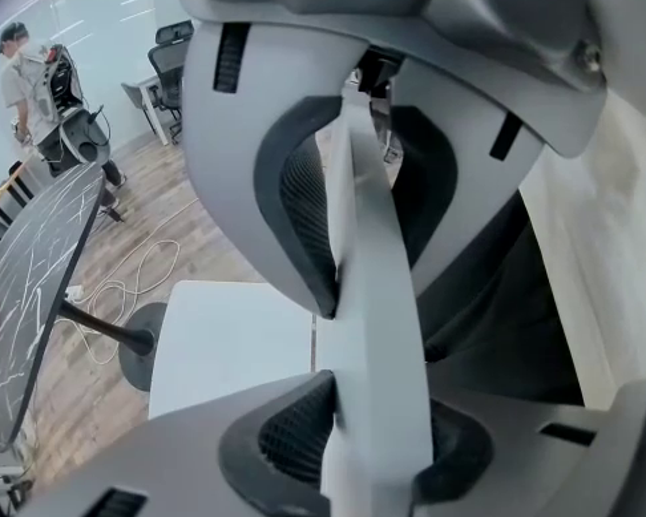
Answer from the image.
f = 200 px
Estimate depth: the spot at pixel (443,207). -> 0.078 meters
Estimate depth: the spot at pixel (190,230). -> 1.133 meters
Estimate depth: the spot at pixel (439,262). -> 0.085 meters
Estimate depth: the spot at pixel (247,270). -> 0.999 meters
